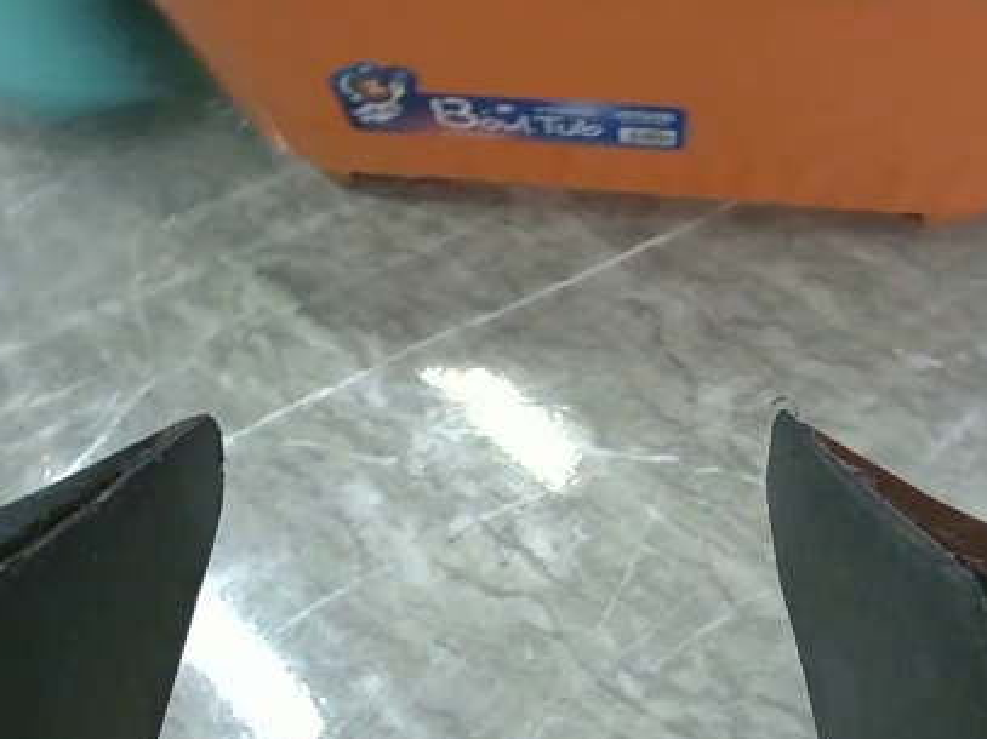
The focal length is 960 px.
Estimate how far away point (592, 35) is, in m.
0.271
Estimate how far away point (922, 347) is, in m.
0.358
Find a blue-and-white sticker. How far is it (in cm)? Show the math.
Location: (505, 119)
Endpoints: (337, 95), (685, 118)
Apparent span = √((685 − 337)² + (118 − 95)²) = 349 px
Actual span ≈ 11.8 cm
Depth = focal length × actual span ÷ apparent span = 960 × 11.8 ÷ 349 = 32.5 cm
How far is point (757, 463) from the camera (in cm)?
34.9
